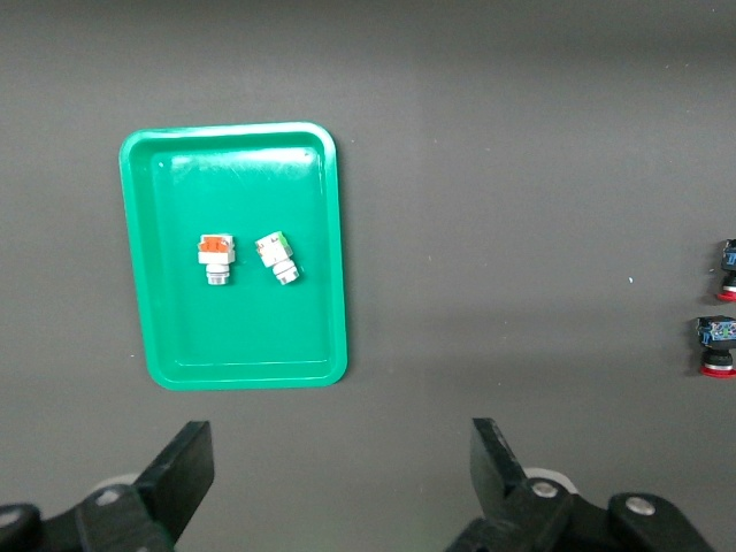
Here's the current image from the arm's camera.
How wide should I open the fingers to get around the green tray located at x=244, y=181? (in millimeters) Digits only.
264
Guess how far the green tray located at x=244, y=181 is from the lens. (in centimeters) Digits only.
56.5
